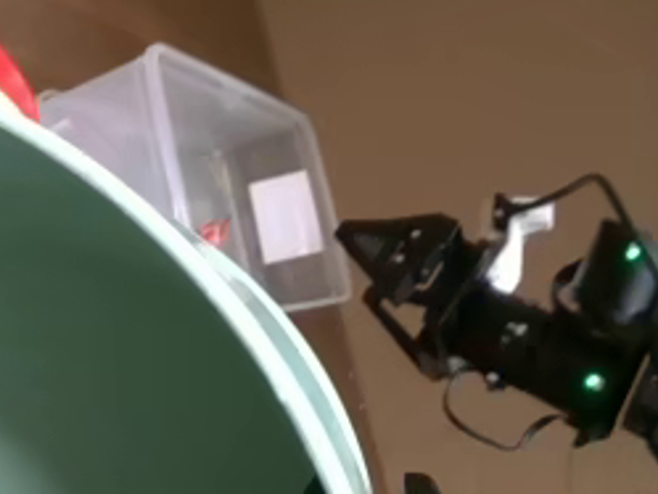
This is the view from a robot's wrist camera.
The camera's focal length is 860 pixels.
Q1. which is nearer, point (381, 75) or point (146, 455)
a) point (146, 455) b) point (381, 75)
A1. a

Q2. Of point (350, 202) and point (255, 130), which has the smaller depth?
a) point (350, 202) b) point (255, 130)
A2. b

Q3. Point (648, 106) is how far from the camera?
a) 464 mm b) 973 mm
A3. b

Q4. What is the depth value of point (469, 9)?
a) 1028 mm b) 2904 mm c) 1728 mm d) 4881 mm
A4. a

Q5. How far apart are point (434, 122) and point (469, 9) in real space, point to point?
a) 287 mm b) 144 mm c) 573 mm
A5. b

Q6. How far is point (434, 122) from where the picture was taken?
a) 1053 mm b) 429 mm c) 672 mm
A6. a

